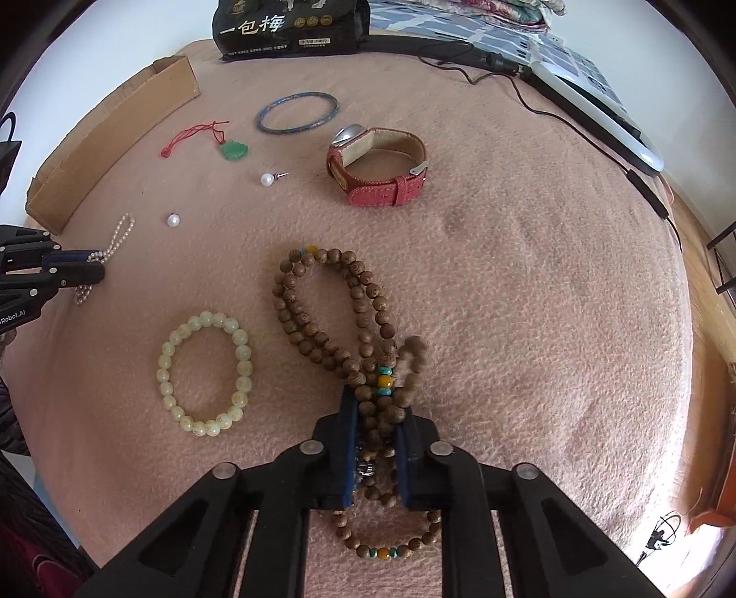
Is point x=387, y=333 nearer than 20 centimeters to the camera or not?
yep
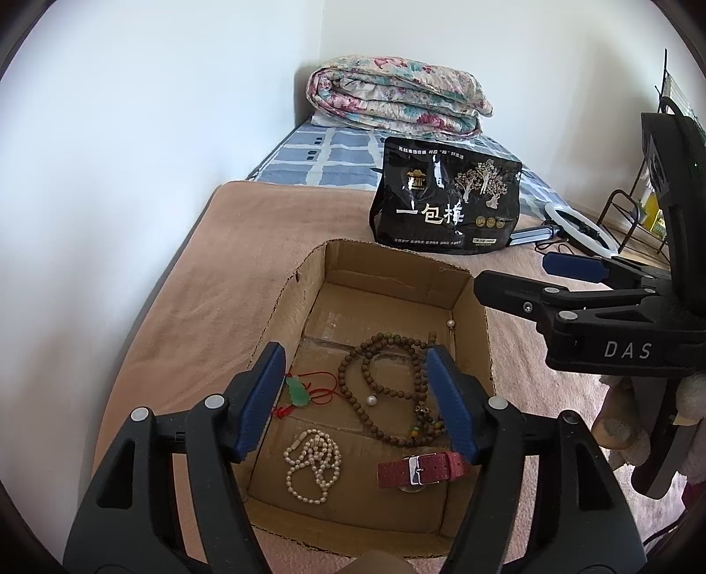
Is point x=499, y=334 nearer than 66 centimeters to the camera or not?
yep
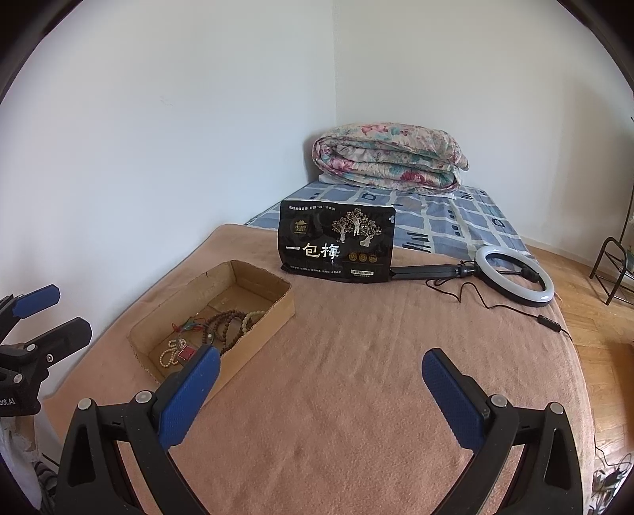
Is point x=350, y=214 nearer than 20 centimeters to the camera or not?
nope
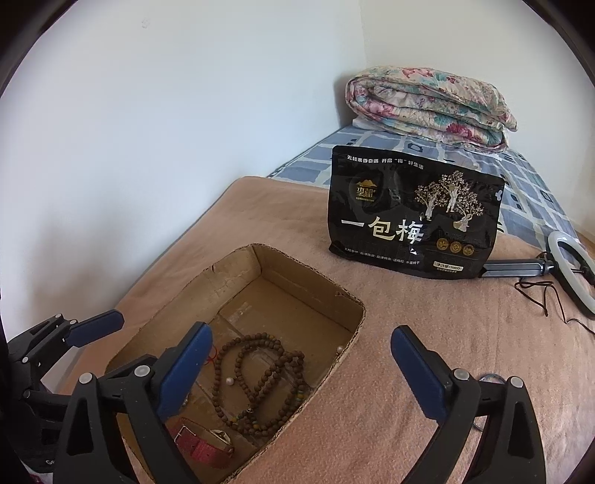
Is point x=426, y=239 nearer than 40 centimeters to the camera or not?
yep
